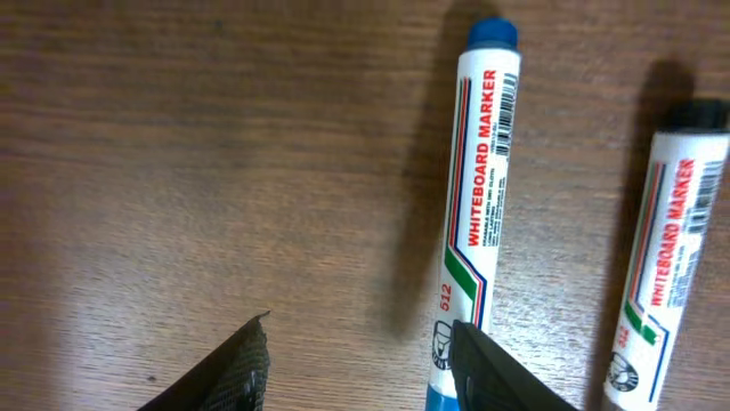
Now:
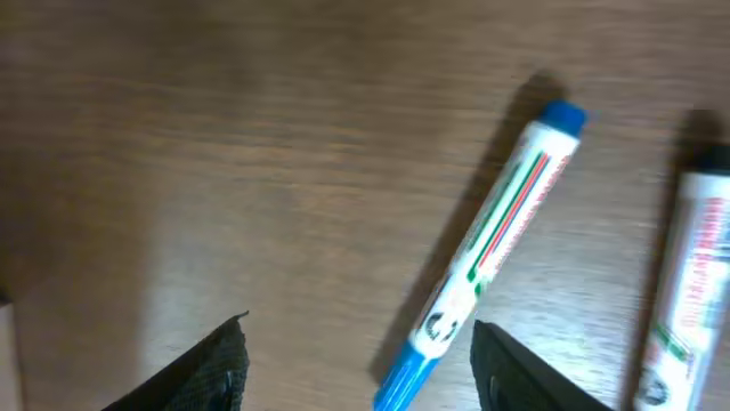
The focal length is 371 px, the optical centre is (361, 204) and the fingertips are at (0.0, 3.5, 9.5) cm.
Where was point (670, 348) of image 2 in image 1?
[642, 331]
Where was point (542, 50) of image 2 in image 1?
out of view
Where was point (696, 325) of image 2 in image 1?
[664, 304]
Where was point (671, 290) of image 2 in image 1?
[642, 268]
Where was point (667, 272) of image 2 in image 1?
[637, 247]
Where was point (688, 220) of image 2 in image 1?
[659, 188]
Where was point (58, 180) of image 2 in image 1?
out of view
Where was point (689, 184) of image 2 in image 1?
[659, 146]
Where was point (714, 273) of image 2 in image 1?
[684, 245]
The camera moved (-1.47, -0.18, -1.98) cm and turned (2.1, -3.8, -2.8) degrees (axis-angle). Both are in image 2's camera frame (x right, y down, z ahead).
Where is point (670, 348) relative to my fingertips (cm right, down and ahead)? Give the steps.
In image 1: (642, 331)
Lens distortion: small
Without the rotation = (642, 331) rotated by (-2.1, 3.8, 2.8) degrees = (680, 369)
Shift in y = 369 - 348 = 21 px
Pixels from centre = 369 - 204 = 165 px
Depth = (focal length × move down - pixels from centre × move ahead) / shift = (371 × (-0.18) - 165 × (-1.98)) / 21 = (-66.78 - (-326.7)) / 21 = 259.92 / 21 = 12.4 cm
Right of the camera = (x - centre x) × depth / focal length = (670 - 361) × 12.4 / 371 = 10.3 cm
Down from the camera = (y - centre y) × depth / focal length = (348 - 204) × 12.4 / 371 = 4.8 cm
From the fingertips = (right, down, depth) - fingertips = (10.3, 4.8, 12.4) - (0.0, 3.5, 9.5) = (10.3, 1.3, 2.9) cm
Between the fingers? no
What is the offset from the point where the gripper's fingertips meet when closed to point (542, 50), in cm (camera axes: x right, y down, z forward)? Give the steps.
In image 1: out of view, so can't triangulate
Depth by eye ≈ 12.4 cm
Right of the camera = (x - centre x) × depth / focal length = (542 - 361) × 12.4 / 371 = 6.0 cm
Down from the camera = (y - centre y) × depth / focal length = (50 - 204) × 12.4 / 371 = -5.1 cm
From the fingertips = (right, down, depth) - fingertips = (6.0, -5.1, 12.4) - (0.0, 3.5, 9.5) = (6.0, -8.6, 2.9) cm
Between the fingers? no
